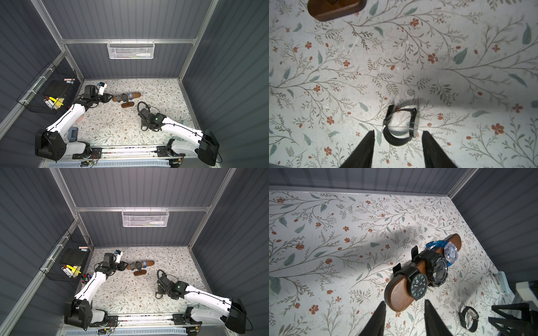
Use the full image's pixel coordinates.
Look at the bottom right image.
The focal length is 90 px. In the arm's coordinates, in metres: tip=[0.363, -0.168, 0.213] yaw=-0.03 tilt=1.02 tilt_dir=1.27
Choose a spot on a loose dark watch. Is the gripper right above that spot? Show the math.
Loose dark watch: pixel (469, 318)
Spot straight below the gripper: (390, 305)
Gap right in the picture ≈ 0.352 m
Gap up in the picture ≈ -0.038 m
Picture right, in the arm's axes = (cos(yaw), sin(yaw)) = (cos(-0.03), sin(-0.03)) = (1.000, -0.030)
Picture up, in the arm's axes = (-sin(yaw), cos(yaw)) = (0.030, 1.000)
Move = gap right × picture right + gap up × picture up = 0.352 × (1.000, -0.030) + (-0.038) × (0.030, 1.000) = (0.351, -0.049) m
Goal = tip + move = (0.363, -0.168) + (0.351, -0.049) = (0.714, -0.217) m
Length of the move = √(0.351² + (-0.049)²) = 0.354 m
Lined up (within 0.02 m)? 0.354 ≥ 0.02, so no
